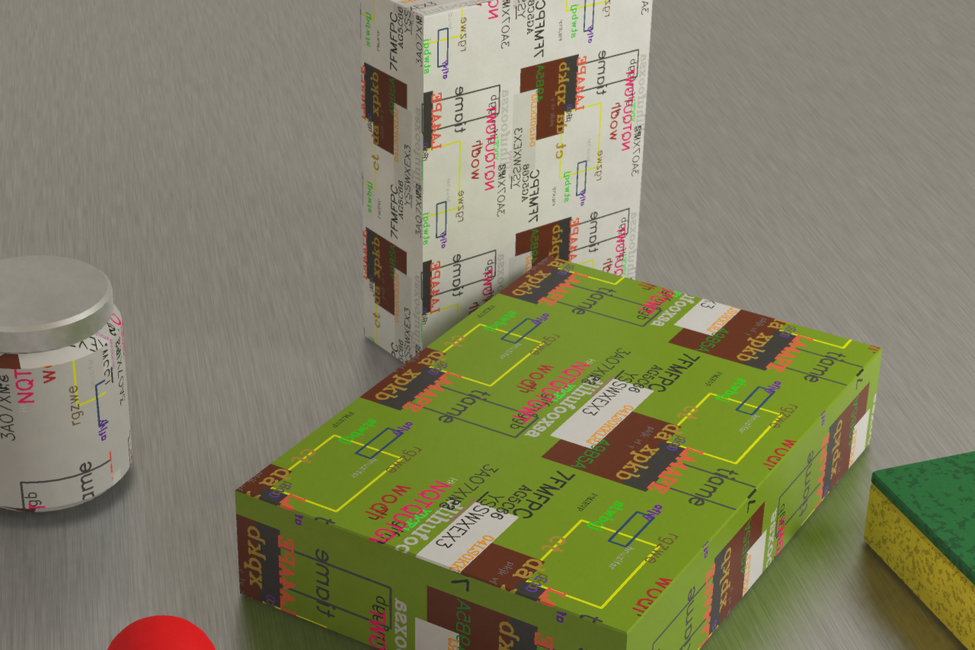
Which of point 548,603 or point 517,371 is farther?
point 517,371

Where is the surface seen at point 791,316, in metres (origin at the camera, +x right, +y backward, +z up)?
(0.184, -1.176, 0.005)

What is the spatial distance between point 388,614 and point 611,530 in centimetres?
10.6

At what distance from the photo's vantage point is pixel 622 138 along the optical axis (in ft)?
3.689

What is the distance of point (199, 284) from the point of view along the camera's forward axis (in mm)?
1198

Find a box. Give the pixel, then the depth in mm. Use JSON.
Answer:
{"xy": [561, 473], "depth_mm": 904}

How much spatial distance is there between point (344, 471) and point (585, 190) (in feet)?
0.956

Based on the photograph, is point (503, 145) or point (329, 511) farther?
point (503, 145)

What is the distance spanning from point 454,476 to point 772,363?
0.197 meters

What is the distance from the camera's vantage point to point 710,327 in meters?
1.035

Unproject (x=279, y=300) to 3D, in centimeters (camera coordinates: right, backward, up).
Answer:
(-12.6, -118.1, 1.5)

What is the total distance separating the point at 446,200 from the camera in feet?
3.479

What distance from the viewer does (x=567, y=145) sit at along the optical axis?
1100mm

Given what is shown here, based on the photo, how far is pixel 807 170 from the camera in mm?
1373

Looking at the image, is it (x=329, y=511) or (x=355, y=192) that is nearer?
(x=329, y=511)

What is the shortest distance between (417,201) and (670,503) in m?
0.257

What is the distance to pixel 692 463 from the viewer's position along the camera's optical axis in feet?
3.001

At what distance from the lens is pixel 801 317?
1.174 metres
